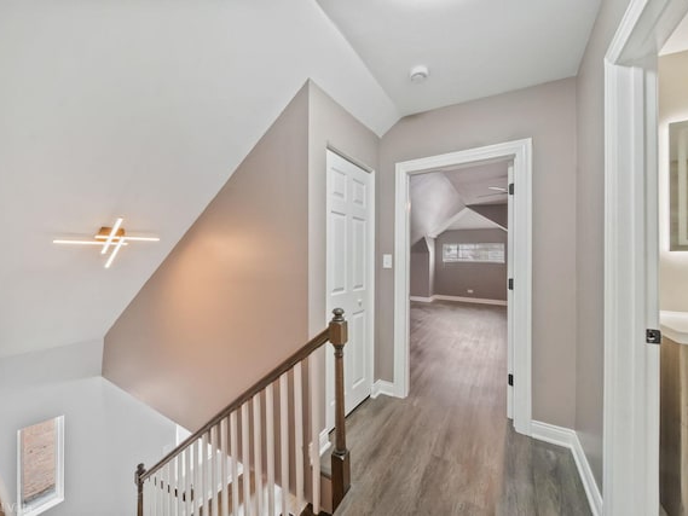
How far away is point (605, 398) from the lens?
1.28 meters

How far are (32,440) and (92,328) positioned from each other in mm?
2052

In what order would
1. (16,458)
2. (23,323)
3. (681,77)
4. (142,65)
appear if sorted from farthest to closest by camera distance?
(16,458)
(23,323)
(681,77)
(142,65)

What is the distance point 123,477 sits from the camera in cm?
411

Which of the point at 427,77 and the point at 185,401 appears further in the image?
the point at 185,401

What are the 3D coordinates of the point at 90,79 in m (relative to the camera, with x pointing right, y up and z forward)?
(-1.26, 0.88, 1.35)

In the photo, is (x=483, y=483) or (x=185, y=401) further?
(x=185, y=401)

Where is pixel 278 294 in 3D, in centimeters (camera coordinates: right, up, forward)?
(-46, -25, 194)

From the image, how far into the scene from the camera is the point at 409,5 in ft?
4.82

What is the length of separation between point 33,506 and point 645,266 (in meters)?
6.47

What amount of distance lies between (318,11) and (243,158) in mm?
1085

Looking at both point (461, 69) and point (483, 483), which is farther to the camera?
point (461, 69)

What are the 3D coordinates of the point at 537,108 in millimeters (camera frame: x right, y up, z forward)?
(1366, 1066, 2069)

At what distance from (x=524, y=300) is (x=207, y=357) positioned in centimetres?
260

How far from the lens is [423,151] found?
247 cm

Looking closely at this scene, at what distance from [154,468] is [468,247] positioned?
8116 mm

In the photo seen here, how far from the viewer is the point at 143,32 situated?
1308mm

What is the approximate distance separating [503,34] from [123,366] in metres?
4.62

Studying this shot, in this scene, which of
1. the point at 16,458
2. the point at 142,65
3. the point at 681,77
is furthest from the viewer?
the point at 16,458

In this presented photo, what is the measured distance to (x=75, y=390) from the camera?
341 cm

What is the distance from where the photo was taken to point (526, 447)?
1923 mm

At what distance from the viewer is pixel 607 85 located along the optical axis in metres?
1.29

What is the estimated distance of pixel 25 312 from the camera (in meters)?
2.26
